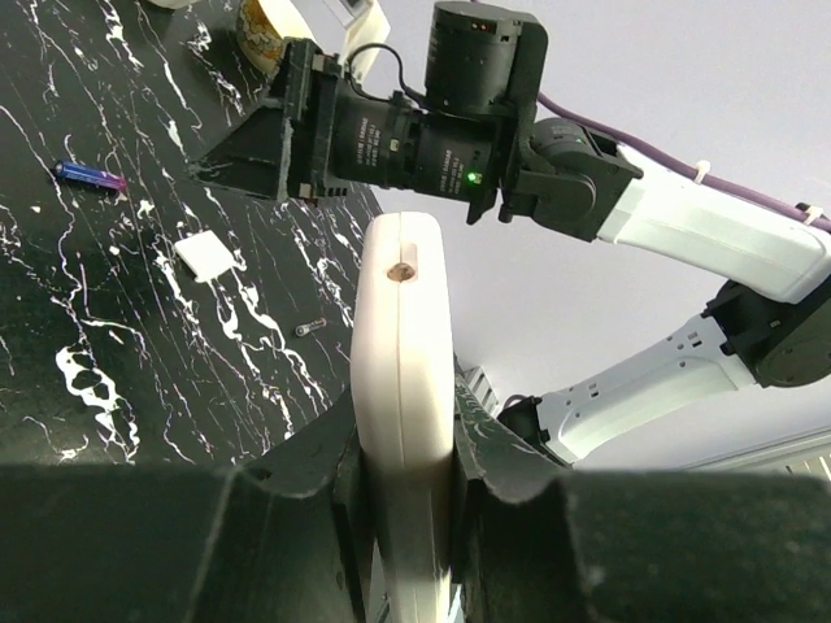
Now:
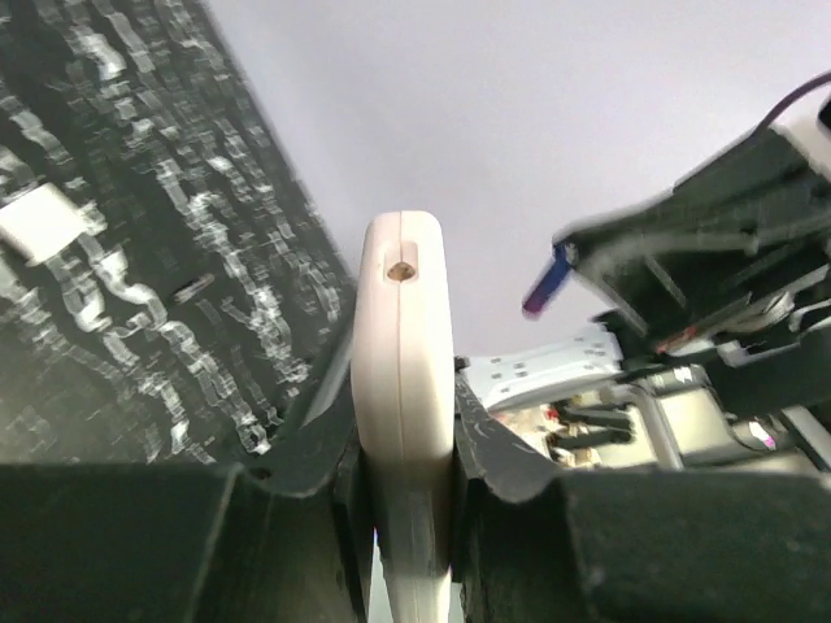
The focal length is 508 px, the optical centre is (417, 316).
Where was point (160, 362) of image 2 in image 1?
[276, 379]
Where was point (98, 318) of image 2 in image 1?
[235, 331]
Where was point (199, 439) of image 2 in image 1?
hidden
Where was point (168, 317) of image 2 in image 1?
[286, 345]
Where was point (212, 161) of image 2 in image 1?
[332, 236]
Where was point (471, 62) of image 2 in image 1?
hidden
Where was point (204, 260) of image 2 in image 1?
[321, 308]
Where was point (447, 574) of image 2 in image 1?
moved
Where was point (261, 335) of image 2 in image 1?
hidden
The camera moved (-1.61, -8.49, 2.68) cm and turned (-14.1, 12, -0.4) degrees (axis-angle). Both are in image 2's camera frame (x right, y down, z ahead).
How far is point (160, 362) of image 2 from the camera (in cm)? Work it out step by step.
Match in image 1: (276, 379)
Lens distortion: small
With the camera's turn undone = (276, 379) rotated by (14.1, -12, 0.4) degrees = (152, 251)
Disparity in y = 251 − 362 = -111 px
Pixels from centre = 251 − 316 = -65 px
Depth = (focal length × move down − pixels from centre × move ahead) ÷ disparity = (508 × (-8.49) − (-65) × 2.68) ÷ (-111) = (-4312.92 − (-174.2)) ÷ (-111) = -4138.72 ÷ (-111) = 37.3 cm
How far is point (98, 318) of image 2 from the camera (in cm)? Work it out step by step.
Match in image 1: (235, 331)
Lens distortion: small
With the camera's turn undone = (235, 331) rotated by (14.1, -12, 0.4) degrees = (96, 197)
Disparity in y = 197 − 318 = -121 px
Pixels from centre = 197 − 316 = -119 px
Depth = (focal length × move down − pixels from centre × move ahead) ÷ disparity = (508 × (-8.49) − (-119) × 2.68) ÷ (-121) = (-4312.92 − (-318.92)) ÷ (-121) = -3994 ÷ (-121) = 33.0 cm
